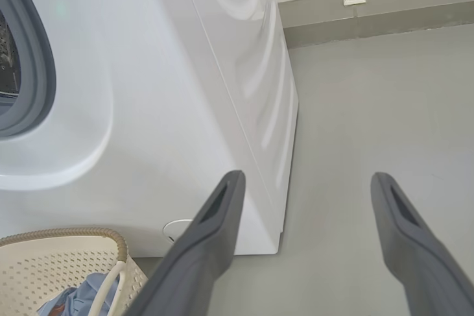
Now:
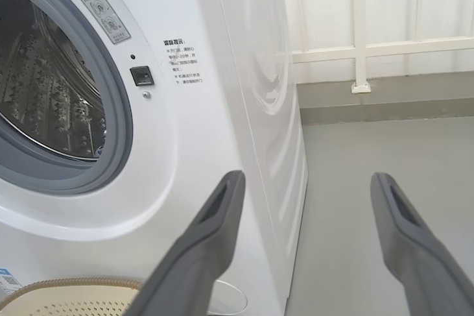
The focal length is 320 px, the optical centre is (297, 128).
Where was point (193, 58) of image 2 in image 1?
out of view
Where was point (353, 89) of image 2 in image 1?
[345, 0]
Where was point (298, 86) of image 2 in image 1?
[281, 3]
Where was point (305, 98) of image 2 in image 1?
[290, 16]
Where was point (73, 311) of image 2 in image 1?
[49, 264]
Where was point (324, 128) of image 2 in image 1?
[314, 48]
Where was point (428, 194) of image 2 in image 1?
[433, 110]
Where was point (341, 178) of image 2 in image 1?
[335, 100]
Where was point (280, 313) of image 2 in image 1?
[273, 249]
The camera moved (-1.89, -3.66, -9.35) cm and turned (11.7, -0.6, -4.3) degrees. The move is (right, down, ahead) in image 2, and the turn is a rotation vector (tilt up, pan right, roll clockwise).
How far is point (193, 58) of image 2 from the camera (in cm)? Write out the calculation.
Same point in image 1: out of view, so can't triangulate
Depth by eye: about 31.8 cm
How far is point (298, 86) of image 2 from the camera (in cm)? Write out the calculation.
Same point in image 1: (281, 3)
Lens distortion: small
Corrected for the turn = (281, 3) rotated by (-11.7, 0.6, 4.3) degrees = (292, 73)
Parallax in y = 73 - 86 = -13 px
Pixels from centre = 73 - 128 = -55 px
Depth = (focal length * move down - pixels from centre * move ahead) / parallax = (320 * (-3.66) - (-55) * (-9.35)) / (-13) = (-1171.2 - 514.25) / (-13) = -1685.45 / (-13) = 129.7 cm
